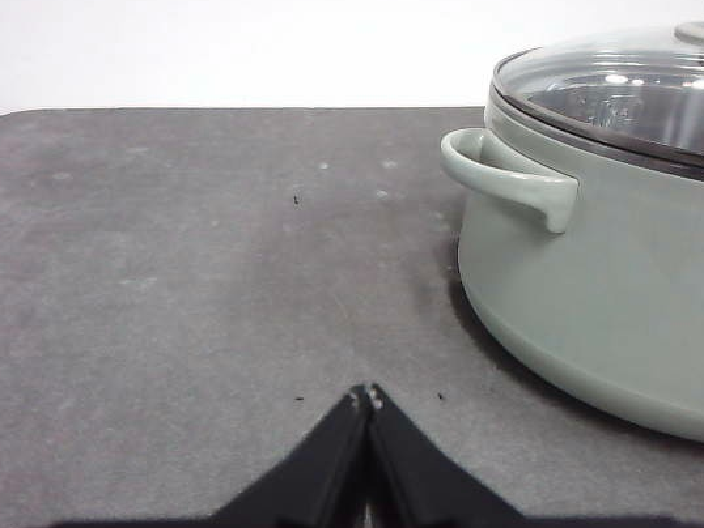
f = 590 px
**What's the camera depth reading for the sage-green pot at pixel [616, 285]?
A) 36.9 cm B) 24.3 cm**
B) 24.3 cm

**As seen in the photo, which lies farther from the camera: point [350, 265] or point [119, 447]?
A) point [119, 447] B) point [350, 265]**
B) point [350, 265]

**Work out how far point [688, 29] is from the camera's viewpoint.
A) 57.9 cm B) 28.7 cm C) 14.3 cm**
B) 28.7 cm

